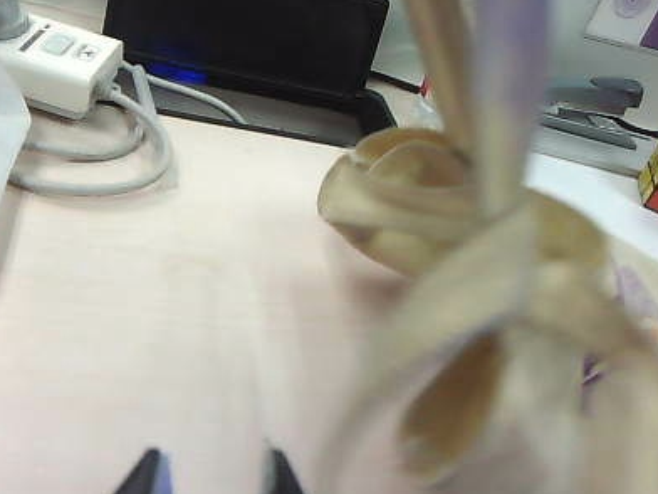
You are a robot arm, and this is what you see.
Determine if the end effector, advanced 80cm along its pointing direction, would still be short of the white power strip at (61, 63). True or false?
False.
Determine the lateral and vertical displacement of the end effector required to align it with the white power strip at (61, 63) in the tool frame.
13.7cm to the left, 10.1cm down.
